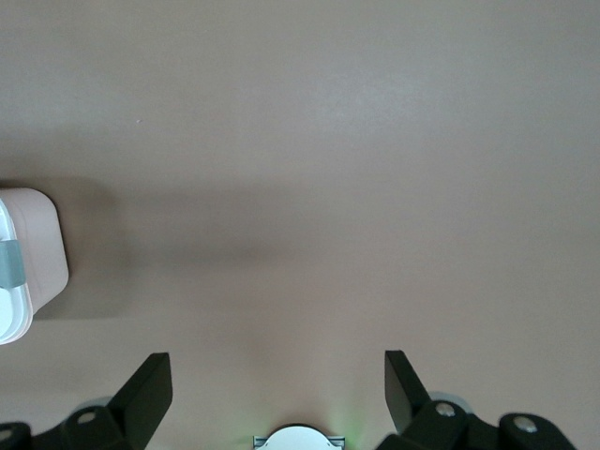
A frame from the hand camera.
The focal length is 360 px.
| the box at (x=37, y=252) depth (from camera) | 54.2 cm |
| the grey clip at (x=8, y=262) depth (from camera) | 48.2 cm |
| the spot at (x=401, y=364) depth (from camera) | 13.3 cm |
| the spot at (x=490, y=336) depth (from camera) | 67.0 cm |
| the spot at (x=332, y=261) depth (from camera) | 63.9 cm |
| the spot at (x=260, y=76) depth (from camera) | 56.6 cm |
